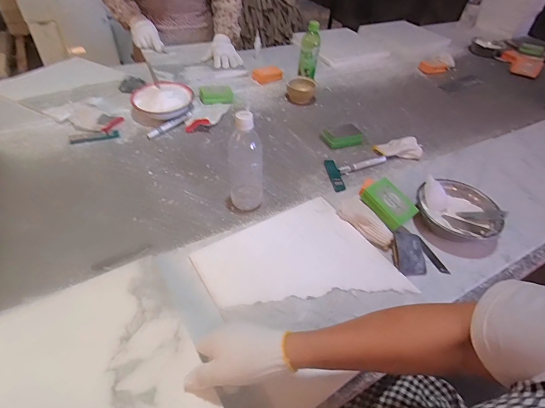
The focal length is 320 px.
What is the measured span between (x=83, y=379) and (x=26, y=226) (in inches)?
13.67

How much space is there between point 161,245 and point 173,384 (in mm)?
257

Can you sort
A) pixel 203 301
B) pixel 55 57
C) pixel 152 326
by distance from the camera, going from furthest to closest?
pixel 55 57 > pixel 203 301 > pixel 152 326

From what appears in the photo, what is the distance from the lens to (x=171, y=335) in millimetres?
436

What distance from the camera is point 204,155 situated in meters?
0.78

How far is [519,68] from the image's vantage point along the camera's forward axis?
1343mm

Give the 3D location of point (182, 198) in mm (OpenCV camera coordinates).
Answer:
(-194, -11, 681)

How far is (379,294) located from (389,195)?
19.1cm

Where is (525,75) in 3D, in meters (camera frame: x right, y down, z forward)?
(1.024, -0.519, 1.284)

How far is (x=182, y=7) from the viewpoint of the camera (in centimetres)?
112.5

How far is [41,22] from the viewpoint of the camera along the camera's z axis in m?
2.13

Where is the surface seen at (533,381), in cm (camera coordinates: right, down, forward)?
(20.0, 13.6, 24.3)

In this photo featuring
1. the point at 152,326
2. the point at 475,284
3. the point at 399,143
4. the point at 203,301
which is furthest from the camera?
the point at 399,143

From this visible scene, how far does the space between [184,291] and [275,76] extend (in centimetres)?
82.8

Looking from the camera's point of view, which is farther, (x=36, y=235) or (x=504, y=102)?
(x=504, y=102)

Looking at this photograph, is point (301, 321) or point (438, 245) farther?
point (438, 245)

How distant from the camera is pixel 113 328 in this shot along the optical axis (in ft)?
1.44

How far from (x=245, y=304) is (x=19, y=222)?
1.508 feet

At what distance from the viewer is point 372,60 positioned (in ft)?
4.14

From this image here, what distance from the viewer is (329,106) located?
3.296 ft

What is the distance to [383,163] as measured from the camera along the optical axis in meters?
0.80

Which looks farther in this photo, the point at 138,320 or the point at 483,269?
the point at 483,269

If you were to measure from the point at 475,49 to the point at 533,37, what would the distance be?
42.7 centimetres
